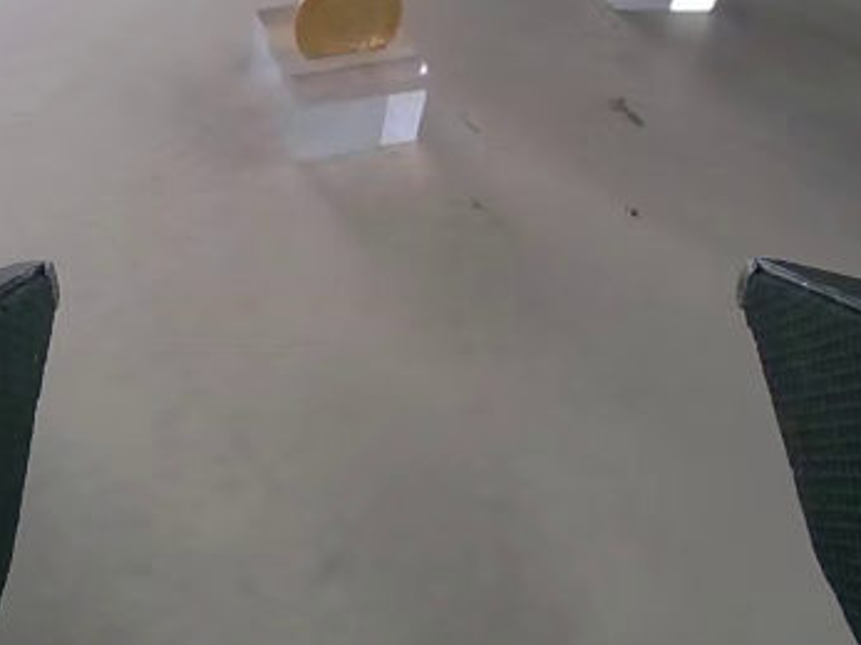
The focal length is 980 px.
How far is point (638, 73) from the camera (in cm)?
23.3
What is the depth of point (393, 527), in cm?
14.7
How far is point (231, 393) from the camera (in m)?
0.160
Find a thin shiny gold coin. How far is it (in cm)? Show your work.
Position in the image: (351, 11)
Edge pixels: (297, 15), (400, 2)
Apparent span = sqrt((400 - 297)^2 + (15 - 2)^2) = 104 px
True span ≈ 2.3 cm
Depth = focal length * true span / apparent span = 980 * 2.3 / 104 = 21.7 cm
